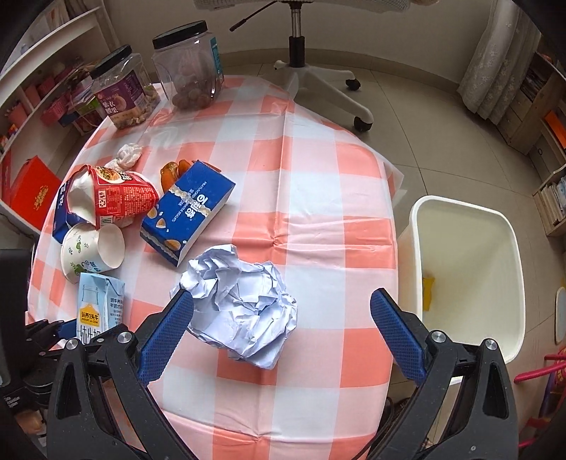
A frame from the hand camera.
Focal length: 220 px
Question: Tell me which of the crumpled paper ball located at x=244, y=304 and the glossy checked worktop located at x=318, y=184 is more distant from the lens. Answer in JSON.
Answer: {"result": "glossy checked worktop"}

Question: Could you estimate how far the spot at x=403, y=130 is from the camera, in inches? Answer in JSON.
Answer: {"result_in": 26.1}

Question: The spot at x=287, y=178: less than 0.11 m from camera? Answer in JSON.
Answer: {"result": false}

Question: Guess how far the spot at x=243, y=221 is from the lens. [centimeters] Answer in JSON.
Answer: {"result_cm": 22.5}

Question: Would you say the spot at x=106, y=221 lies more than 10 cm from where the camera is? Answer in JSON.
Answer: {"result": true}

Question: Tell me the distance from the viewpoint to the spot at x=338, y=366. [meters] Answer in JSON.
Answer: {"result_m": 0.161}

